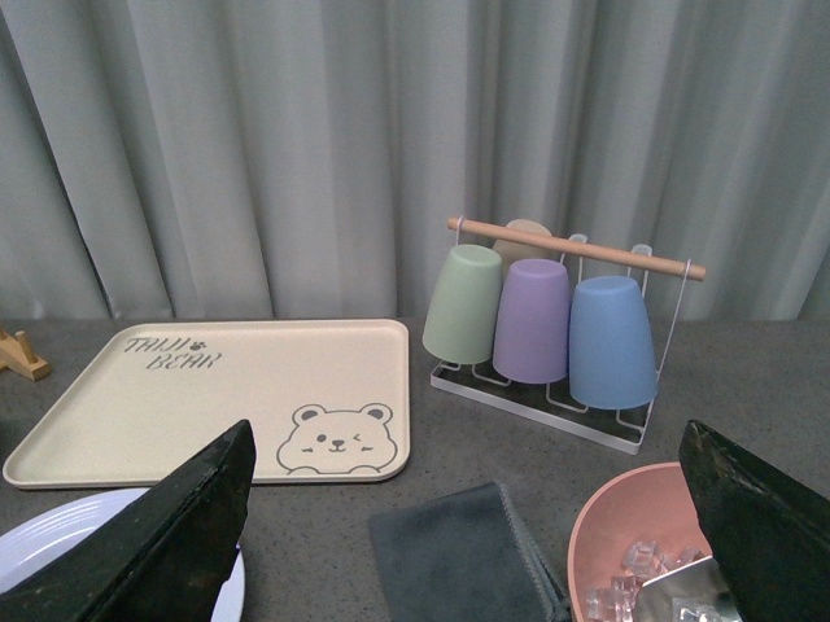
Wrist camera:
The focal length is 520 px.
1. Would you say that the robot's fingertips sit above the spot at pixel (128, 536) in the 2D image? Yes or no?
yes
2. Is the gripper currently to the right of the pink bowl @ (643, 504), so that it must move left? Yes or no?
no
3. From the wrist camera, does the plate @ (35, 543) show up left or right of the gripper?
left
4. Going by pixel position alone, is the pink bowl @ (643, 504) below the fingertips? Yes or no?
yes
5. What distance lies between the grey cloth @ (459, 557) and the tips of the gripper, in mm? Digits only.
338
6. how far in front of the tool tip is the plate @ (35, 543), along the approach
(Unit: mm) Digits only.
175
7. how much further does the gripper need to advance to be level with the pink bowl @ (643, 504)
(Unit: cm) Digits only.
17.1
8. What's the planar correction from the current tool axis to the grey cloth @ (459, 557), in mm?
right: 25; down: 289
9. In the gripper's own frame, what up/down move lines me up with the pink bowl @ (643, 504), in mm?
down: 226
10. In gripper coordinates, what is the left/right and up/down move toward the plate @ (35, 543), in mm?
left: 299; down: 276
